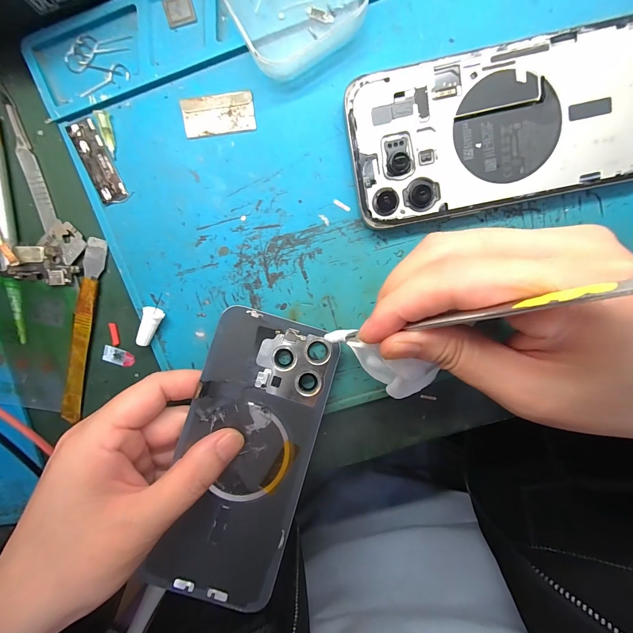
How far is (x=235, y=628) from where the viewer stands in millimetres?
221

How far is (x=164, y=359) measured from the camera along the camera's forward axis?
188 millimetres

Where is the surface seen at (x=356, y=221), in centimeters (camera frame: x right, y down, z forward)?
(2.3, -5.5, 17.1)

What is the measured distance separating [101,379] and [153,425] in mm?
61

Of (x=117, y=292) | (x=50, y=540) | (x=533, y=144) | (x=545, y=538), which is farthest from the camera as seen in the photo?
(x=545, y=538)

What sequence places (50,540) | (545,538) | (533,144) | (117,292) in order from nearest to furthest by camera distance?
(50,540)
(533,144)
(117,292)
(545,538)

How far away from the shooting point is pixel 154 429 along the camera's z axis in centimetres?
16.6

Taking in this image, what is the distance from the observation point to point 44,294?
180 millimetres

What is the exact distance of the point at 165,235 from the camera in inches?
6.87

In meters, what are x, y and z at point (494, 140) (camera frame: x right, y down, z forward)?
(0.092, -0.091, 0.155)

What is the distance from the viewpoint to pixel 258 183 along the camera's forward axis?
6.68 inches

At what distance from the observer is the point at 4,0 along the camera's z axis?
0.442 feet

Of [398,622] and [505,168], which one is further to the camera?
[398,622]

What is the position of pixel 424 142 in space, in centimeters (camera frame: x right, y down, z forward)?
(5.6, -9.1, 15.6)

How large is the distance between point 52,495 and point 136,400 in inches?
1.91

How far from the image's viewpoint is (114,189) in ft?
0.559

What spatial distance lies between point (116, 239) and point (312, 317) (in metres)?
0.124

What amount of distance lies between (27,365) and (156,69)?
0.193 m

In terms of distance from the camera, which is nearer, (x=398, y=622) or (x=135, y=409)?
(x=135, y=409)

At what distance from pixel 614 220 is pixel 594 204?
0.047 ft

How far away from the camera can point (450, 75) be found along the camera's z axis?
150 mm

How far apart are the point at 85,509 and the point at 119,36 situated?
235 millimetres

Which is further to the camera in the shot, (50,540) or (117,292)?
(117,292)
